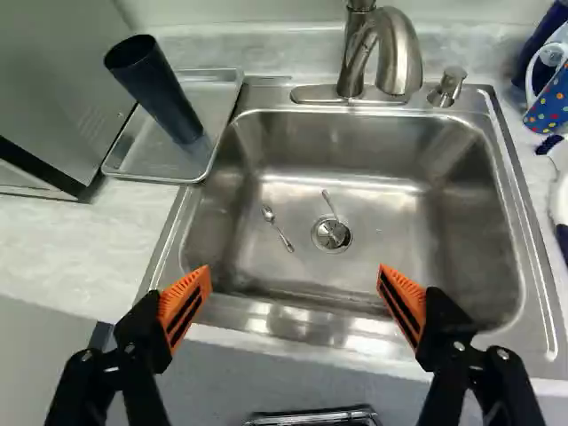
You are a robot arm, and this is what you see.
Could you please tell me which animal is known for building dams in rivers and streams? The beaver
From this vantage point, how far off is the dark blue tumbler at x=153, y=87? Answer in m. Looks like 0.342 metres.
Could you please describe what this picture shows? Two orange-tipped gripper fingers reach toward a stainless steel sink with two small utensils in it, with a dark tumbler on a metal tray to the left and mugs to the right.
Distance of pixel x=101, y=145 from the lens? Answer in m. 0.418 metres from the camera.
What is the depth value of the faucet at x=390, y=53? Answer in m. 0.226 metres from the camera.
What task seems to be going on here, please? Possibly clearing utensils from a sink
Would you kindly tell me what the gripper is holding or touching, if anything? The gripper does not appear to be holding anything.
